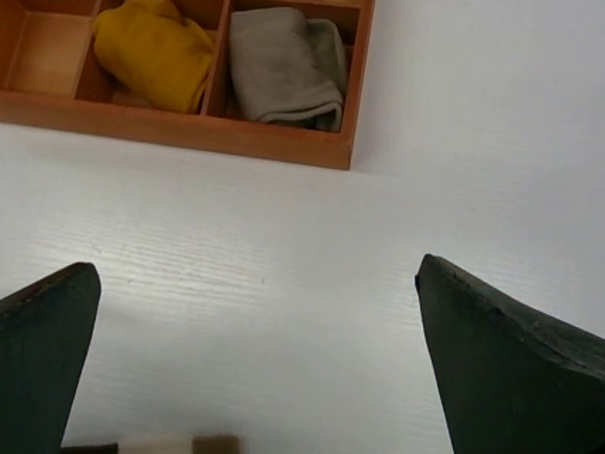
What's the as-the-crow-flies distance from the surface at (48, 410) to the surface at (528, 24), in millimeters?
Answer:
Straight-line distance, the surface at (48, 410) to the surface at (528, 24): 360 millimeters.
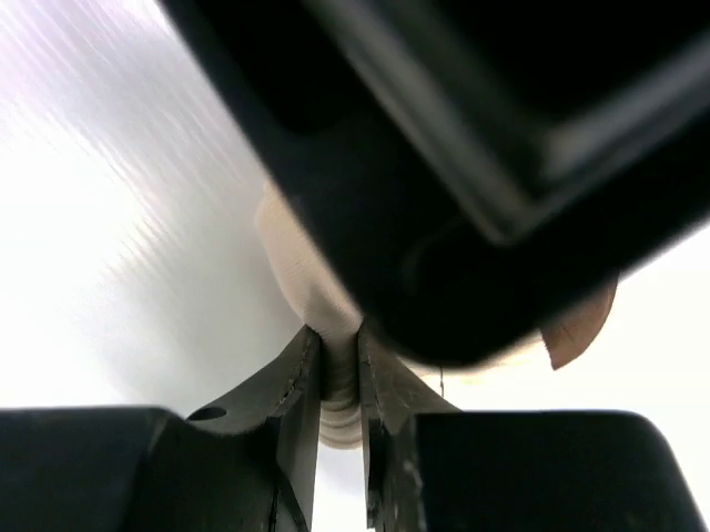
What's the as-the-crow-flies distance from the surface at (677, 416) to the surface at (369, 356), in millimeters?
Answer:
Straight-line distance, the surface at (677, 416) to the surface at (369, 356): 192 millimeters.
